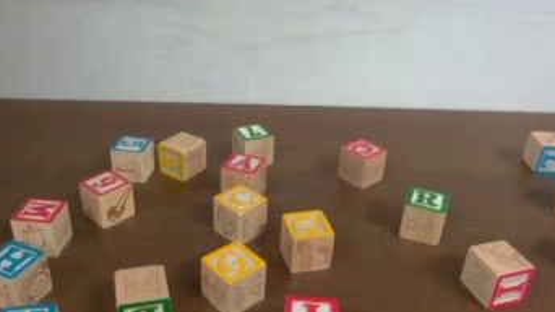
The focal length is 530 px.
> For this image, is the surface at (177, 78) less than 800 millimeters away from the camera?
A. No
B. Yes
B.
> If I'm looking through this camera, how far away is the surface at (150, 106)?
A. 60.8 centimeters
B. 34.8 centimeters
A.
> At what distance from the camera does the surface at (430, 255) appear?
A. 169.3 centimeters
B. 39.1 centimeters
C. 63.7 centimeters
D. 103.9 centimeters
B.
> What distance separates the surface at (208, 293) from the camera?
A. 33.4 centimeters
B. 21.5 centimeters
A.
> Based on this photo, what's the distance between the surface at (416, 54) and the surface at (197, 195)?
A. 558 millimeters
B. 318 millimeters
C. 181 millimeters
B.
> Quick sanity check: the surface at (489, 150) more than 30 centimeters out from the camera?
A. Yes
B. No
A.
